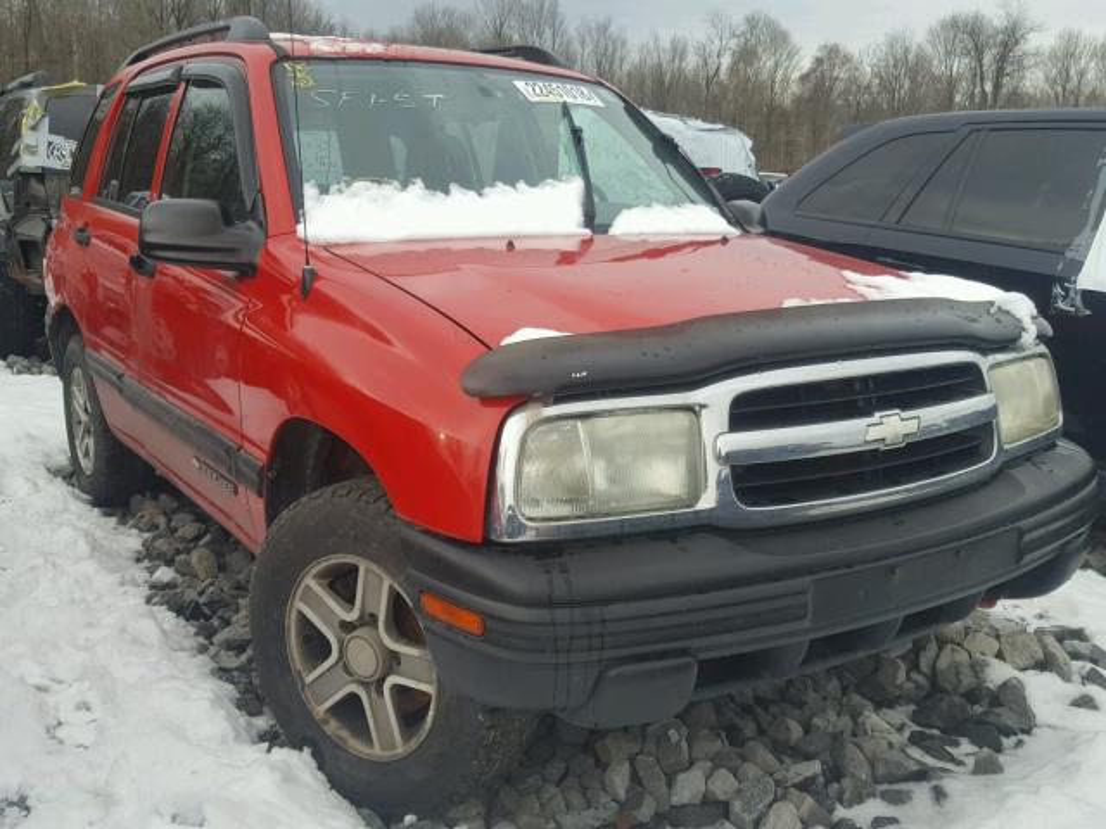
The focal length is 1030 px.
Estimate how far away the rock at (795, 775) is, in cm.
256.4
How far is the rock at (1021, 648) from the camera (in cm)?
318.9
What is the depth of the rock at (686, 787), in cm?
250.3
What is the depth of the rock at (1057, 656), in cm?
316.2
